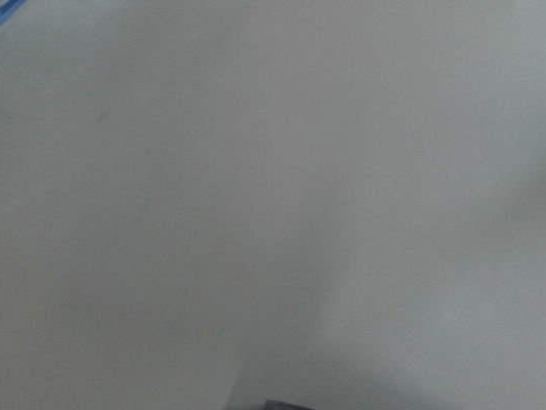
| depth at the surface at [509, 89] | 10.7 inches |
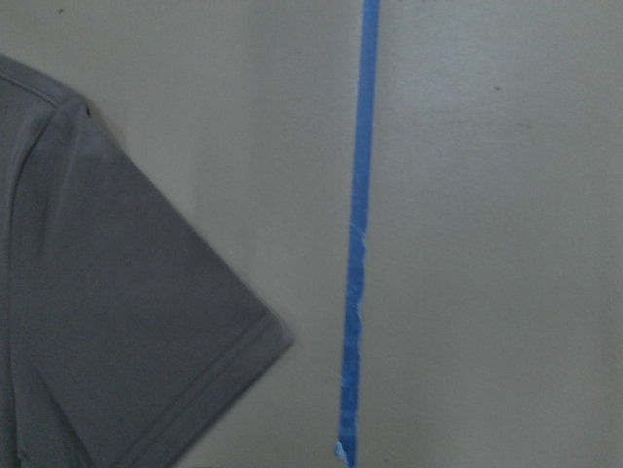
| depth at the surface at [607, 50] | 10.1 inches |
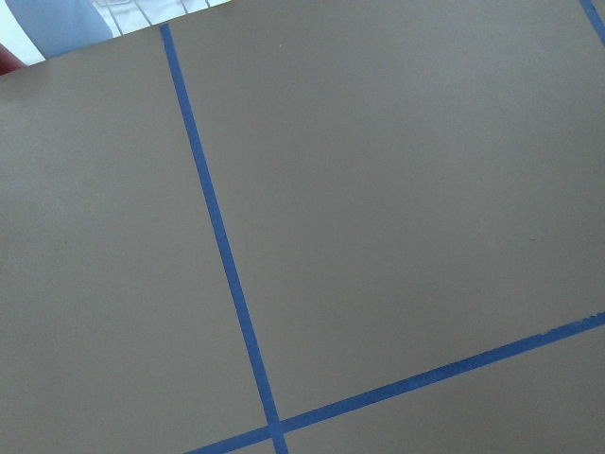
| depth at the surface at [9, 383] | 15.0 inches |
